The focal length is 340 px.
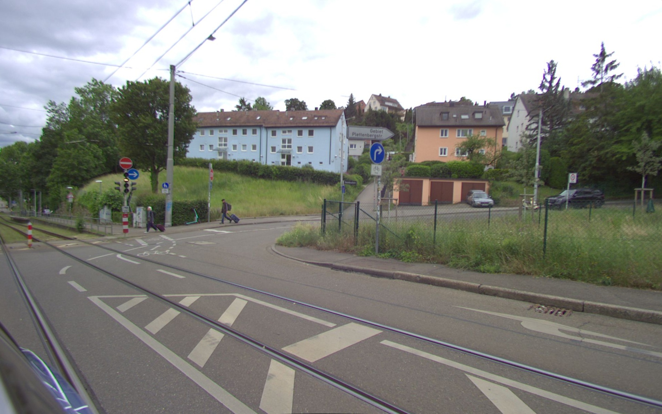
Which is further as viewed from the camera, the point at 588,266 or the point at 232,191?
the point at 232,191

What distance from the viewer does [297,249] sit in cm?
1210

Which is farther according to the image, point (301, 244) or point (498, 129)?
point (498, 129)

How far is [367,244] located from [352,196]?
100 ft

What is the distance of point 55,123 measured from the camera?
57.7 meters

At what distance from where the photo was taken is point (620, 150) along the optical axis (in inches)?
1169

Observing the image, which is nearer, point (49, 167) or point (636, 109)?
point (636, 109)

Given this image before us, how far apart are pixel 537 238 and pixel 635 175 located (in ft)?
123

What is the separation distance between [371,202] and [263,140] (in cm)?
2935

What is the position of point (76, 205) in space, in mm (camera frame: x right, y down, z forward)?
(-31487, -79, 43344)

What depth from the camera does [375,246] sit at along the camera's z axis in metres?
10.2

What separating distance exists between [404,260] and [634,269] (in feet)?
14.7

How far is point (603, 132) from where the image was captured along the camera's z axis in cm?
3216

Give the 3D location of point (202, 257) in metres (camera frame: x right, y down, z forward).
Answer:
(-3.86, 1.56, 10.76)

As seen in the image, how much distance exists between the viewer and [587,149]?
34.7 meters

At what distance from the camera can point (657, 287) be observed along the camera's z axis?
5771 mm

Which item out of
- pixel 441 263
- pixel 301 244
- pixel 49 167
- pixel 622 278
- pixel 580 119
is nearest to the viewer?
pixel 622 278

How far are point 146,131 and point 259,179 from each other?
14.3m

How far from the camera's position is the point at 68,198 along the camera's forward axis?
44.4 meters

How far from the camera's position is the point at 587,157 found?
33578mm

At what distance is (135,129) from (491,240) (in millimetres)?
38873

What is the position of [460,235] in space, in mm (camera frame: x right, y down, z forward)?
(3466, 738, 8876)

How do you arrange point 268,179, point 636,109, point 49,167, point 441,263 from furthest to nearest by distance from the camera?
point 49,167 → point 268,179 → point 636,109 → point 441,263
